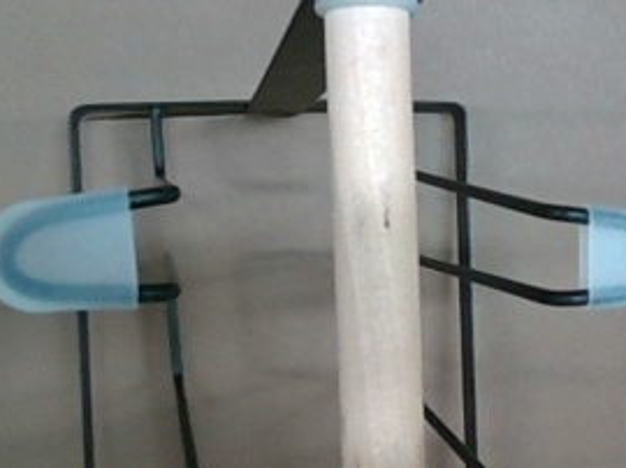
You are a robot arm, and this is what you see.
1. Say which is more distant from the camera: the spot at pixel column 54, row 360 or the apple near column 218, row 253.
Not found.
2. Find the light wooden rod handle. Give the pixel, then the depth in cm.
column 369, row 251, 13.5 cm
